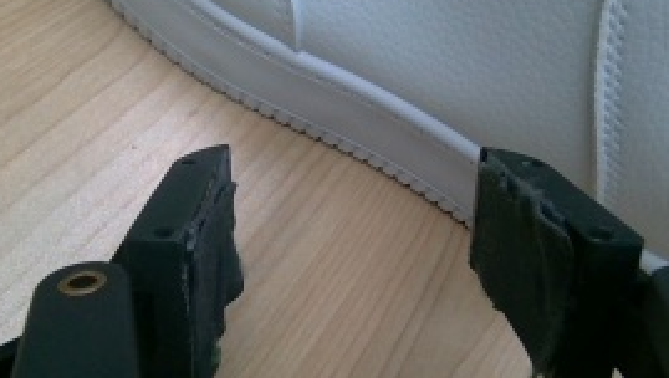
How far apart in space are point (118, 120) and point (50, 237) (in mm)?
36

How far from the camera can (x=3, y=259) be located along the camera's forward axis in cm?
12.3

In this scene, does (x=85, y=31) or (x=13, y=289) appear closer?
(x=13, y=289)

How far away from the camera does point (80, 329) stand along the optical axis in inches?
2.37

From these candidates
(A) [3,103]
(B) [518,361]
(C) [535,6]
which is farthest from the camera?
(B) [518,361]

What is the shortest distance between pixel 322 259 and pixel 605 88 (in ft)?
0.262

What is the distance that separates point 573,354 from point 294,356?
0.246ft

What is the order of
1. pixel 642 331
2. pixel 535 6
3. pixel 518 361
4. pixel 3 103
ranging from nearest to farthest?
1. pixel 642 331
2. pixel 535 6
3. pixel 3 103
4. pixel 518 361

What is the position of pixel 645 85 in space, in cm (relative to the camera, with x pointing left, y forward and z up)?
(-5.9, 10.6, 2.0)

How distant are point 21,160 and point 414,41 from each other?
0.335ft

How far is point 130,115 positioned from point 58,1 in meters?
0.042

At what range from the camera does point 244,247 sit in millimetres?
143

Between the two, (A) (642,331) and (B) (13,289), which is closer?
(A) (642,331)

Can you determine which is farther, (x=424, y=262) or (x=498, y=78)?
(x=424, y=262)

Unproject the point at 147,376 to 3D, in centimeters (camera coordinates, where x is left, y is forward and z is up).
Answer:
(2.7, 7.6, -2.7)

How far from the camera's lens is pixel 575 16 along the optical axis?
0.105m

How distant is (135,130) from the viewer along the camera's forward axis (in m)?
0.145

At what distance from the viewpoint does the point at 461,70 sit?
0.401 feet

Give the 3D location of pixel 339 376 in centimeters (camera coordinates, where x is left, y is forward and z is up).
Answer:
(-0.1, 13.9, -4.8)

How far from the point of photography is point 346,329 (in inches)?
5.68

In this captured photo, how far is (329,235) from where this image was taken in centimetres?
15.2

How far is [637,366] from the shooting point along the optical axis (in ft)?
0.242

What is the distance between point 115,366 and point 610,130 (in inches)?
4.04
